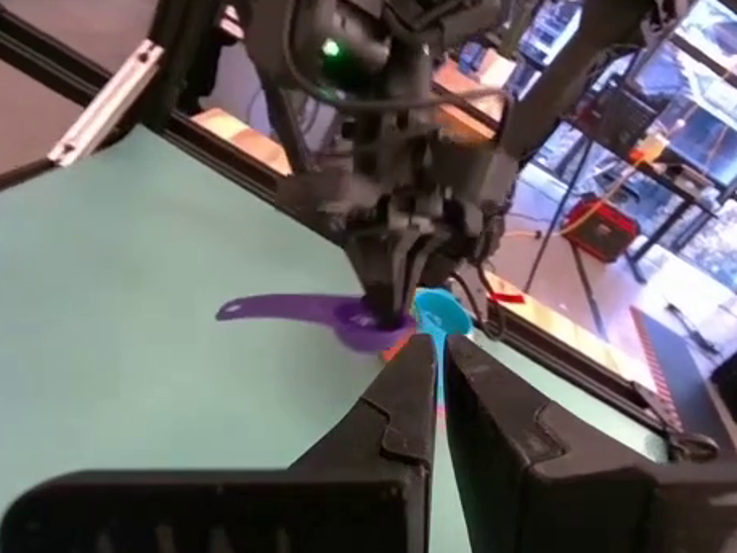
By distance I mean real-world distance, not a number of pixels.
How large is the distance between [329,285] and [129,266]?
7.48 inches

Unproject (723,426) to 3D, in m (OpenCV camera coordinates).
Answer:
(1.883, 0.797, 2.646)

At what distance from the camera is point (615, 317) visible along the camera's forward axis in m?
3.09

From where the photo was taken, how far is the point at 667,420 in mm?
636

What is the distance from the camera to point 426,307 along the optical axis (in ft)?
1.66

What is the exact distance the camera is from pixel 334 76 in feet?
1.04

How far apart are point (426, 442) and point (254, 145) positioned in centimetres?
66.6

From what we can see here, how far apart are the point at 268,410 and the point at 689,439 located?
1.706 ft

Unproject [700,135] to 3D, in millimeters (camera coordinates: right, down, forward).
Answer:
(2330, -985, 3497)

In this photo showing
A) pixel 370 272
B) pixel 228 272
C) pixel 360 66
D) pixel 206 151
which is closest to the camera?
pixel 360 66

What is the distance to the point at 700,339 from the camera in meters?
3.46

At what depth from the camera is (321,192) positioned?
11.41 inches

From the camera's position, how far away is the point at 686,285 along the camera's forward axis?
3815 millimetres

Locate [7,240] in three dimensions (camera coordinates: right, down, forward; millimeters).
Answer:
(-265, -27, 397)

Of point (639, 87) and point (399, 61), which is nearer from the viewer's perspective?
point (399, 61)

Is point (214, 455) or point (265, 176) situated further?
point (265, 176)

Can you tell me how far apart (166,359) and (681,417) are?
280.7cm

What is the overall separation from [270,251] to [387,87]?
25.3 centimetres

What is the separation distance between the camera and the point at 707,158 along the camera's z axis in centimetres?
354.7

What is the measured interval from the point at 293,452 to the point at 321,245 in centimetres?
27.3

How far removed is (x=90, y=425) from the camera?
32.3 cm

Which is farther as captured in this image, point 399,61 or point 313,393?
point 313,393

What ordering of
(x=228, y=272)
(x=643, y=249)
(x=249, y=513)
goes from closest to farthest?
(x=249, y=513), (x=228, y=272), (x=643, y=249)
